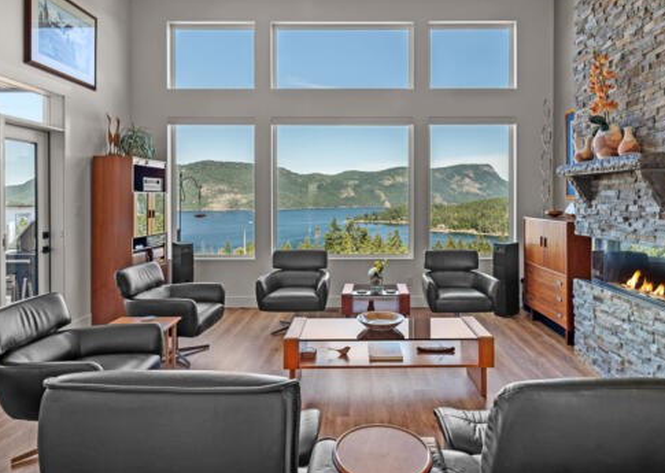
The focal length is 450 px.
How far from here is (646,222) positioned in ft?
9.74

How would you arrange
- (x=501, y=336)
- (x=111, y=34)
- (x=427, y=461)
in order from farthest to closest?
(x=111, y=34) → (x=501, y=336) → (x=427, y=461)

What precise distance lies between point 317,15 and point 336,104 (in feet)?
3.86

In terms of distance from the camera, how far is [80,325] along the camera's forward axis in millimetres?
5117

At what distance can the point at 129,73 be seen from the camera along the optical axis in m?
6.01

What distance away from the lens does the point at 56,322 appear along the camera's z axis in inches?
116

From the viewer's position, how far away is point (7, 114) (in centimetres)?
408

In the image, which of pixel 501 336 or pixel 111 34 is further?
pixel 111 34

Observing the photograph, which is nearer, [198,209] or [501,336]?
[501,336]

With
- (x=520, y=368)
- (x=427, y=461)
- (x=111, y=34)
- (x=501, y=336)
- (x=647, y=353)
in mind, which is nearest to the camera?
(x=427, y=461)

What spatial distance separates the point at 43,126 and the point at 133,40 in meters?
2.11

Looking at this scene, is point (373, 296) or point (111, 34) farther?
point (111, 34)

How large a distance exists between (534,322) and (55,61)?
5.76 meters

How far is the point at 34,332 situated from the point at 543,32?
6230mm

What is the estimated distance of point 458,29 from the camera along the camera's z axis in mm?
5798

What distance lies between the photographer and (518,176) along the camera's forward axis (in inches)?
226

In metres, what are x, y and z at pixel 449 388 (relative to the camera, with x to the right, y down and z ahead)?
(0.87, 1.13, 3.32)

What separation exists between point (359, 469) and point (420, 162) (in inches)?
193

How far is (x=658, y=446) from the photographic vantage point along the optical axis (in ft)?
3.45

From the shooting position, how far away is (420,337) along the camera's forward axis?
3.30 metres

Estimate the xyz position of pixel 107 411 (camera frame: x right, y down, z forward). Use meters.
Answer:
(-0.57, 0.45, 1.21)

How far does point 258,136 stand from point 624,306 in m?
4.59

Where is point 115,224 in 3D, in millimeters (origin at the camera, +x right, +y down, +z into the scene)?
(-2382, -145, 5128)
